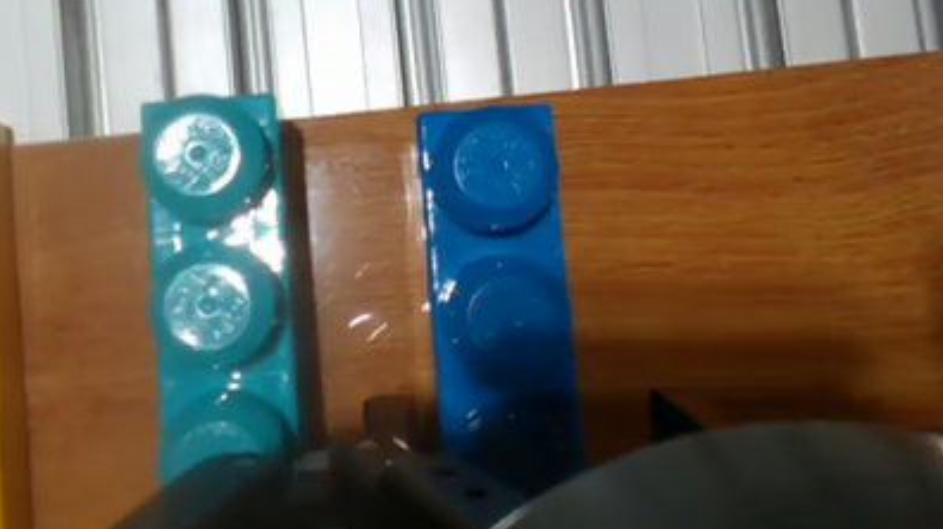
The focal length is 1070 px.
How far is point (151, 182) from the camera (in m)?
0.231
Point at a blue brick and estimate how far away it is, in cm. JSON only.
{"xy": [503, 318], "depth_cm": 22.5}
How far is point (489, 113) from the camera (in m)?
0.233
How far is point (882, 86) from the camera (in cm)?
28.0
